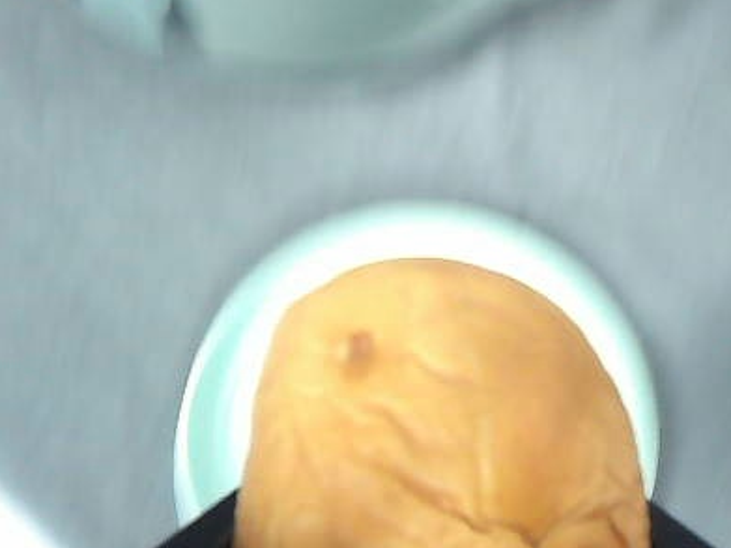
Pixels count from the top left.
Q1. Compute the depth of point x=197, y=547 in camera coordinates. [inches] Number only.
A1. 3.5

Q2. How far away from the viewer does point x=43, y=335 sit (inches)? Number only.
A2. 15.6

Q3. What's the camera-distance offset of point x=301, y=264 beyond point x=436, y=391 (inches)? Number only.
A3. 11.4

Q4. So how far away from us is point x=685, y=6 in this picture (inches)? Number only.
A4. 16.2

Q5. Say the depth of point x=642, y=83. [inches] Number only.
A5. 15.9

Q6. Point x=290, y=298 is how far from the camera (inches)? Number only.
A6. 14.8

